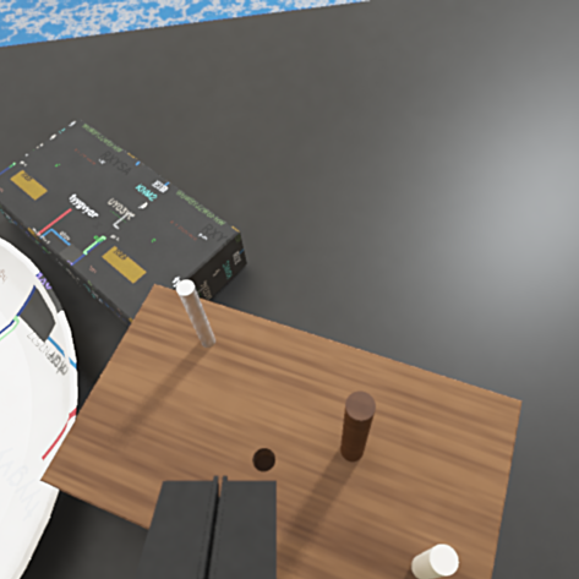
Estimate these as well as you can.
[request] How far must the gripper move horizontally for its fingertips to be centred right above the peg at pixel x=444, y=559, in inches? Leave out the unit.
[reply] 2
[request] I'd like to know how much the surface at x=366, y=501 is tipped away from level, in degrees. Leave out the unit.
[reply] 0
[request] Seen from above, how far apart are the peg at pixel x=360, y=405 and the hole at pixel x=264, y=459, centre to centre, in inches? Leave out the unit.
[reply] 1
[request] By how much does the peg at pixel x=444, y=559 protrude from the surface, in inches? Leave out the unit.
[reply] 1
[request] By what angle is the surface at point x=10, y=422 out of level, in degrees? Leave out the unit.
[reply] 0
